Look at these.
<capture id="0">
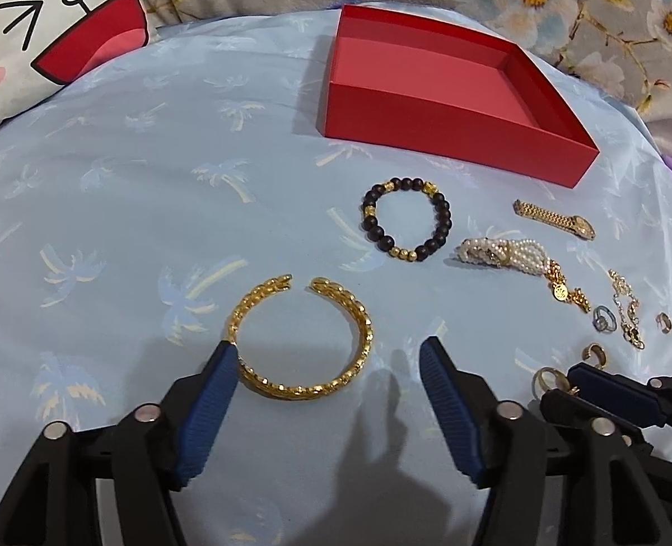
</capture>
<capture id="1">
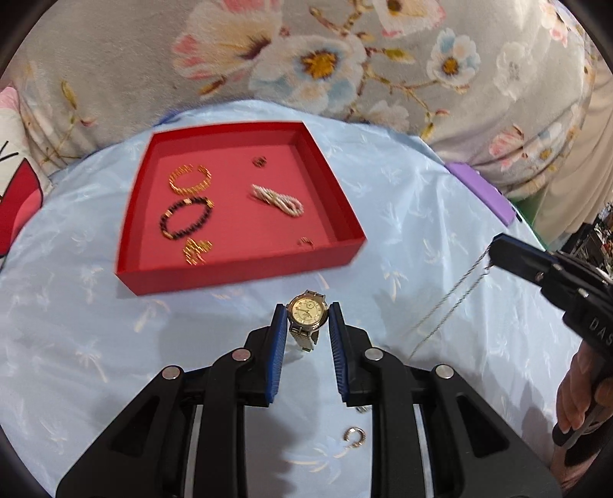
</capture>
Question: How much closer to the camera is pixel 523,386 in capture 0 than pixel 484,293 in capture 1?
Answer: 133 mm.

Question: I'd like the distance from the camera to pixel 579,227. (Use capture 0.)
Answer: Around 217 mm.

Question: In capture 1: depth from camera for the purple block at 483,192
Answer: Around 505 mm.

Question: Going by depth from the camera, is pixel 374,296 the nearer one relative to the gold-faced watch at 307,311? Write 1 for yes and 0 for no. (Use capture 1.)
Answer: 0

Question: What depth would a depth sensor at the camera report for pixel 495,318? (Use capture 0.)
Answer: Around 163 mm.

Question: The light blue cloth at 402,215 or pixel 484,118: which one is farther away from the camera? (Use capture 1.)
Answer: Pixel 484,118.

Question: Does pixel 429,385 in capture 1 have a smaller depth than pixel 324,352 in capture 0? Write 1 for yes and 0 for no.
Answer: 1

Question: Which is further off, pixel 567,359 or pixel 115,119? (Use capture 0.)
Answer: Pixel 115,119.

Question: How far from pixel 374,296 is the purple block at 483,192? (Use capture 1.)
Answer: Around 533 mm.

